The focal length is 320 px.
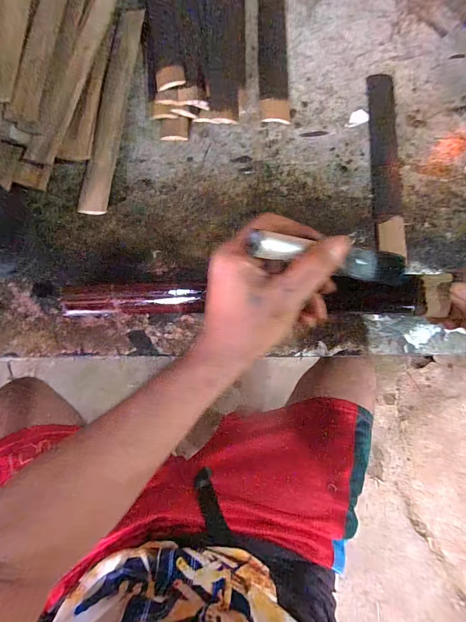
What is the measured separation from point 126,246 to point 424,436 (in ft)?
3.113

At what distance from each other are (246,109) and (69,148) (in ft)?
0.872

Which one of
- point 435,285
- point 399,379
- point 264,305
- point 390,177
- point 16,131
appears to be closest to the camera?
point 264,305

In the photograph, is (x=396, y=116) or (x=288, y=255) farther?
(x=396, y=116)

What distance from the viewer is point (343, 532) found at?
42.7 centimetres

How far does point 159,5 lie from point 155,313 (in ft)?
1.557

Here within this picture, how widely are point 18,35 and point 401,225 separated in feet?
1.893

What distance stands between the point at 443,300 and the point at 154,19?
569 millimetres

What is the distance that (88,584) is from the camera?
1.064 feet

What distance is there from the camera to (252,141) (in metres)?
0.488

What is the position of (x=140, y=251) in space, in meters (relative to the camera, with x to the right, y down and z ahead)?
(-0.129, -0.083, 0.447)

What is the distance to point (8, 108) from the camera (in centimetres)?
41.5

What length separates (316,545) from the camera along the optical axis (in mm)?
412

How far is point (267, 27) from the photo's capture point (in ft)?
1.711

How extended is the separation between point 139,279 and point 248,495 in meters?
0.337

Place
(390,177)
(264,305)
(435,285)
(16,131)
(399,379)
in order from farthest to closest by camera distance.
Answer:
(399,379) > (390,177) > (16,131) > (435,285) > (264,305)

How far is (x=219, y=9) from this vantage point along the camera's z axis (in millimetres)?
511

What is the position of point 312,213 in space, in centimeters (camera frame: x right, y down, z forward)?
(11.7, -14.4, 47.0)

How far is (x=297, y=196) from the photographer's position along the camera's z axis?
47.4 cm

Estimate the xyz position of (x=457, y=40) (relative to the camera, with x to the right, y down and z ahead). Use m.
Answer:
(0.371, -0.447, 0.531)

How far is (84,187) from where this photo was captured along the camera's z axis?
44.6 cm

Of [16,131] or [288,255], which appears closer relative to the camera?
[288,255]
